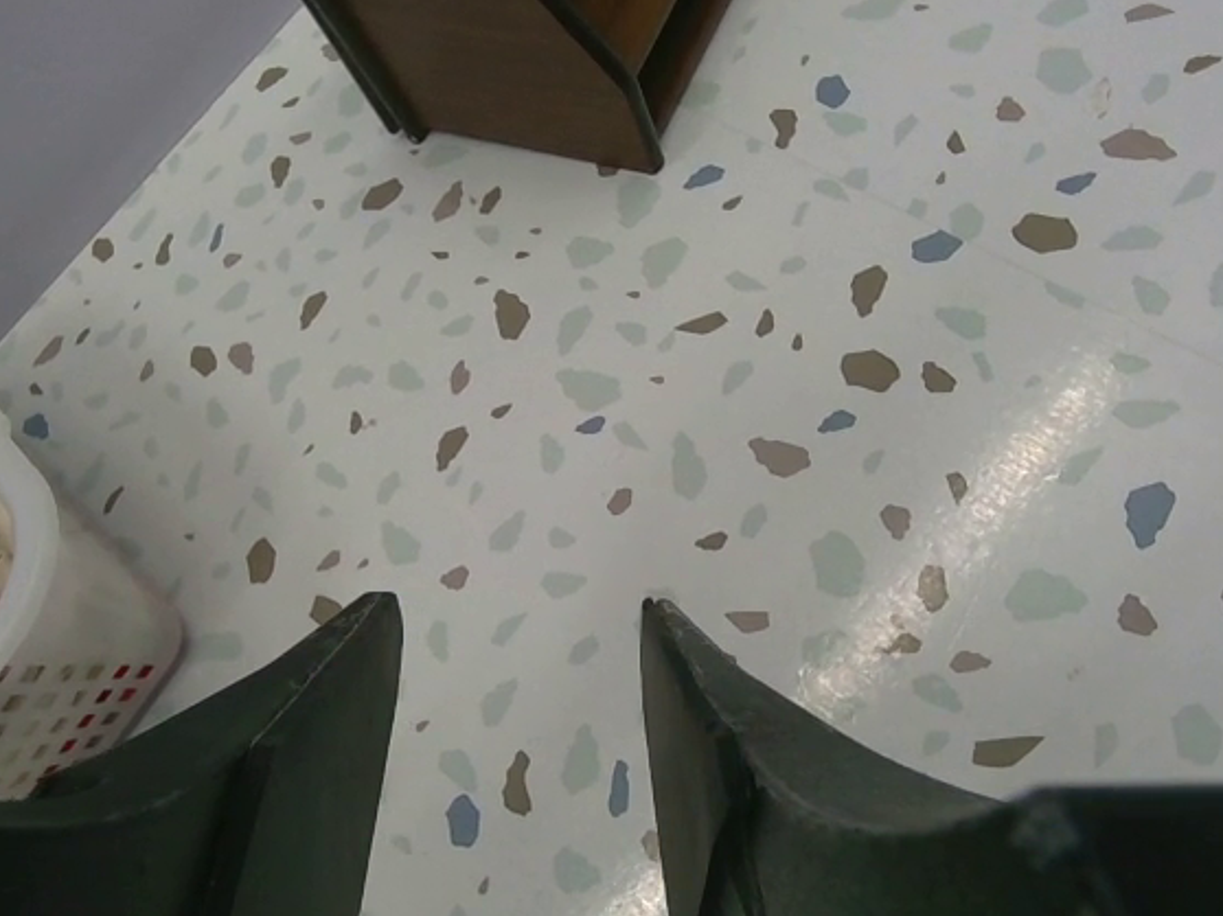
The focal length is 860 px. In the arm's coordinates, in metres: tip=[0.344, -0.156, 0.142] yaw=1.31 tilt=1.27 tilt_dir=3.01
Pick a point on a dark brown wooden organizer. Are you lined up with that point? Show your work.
Dark brown wooden organizer: pixel (544, 47)
Going straight down, the gripper lands at: (702, 713)
Gap right in the image ≈ -0.025 m
Gap up in the image ≈ 0.218 m
Image right, in the arm's axes = (cos(yaw), sin(yaw)) = (cos(1.31), sin(1.31)) = (0.258, 0.966)
Image up, in the arm's axes = (-sin(yaw), cos(yaw)) = (-0.966, 0.258)
Move = gap right × image right + gap up × image up = -0.025 × (0.258, 0.966) + 0.218 × (-0.966, 0.258) = (-0.217, 0.032) m
Goal = tip + move = (0.344, -0.156) + (-0.217, 0.032) = (0.127, -0.124) m
Length of the move = √((-0.217)² + 0.032²) = 0.219 m
Lined up (within 0.02 m)? 0.219 ≥ 0.02, so no
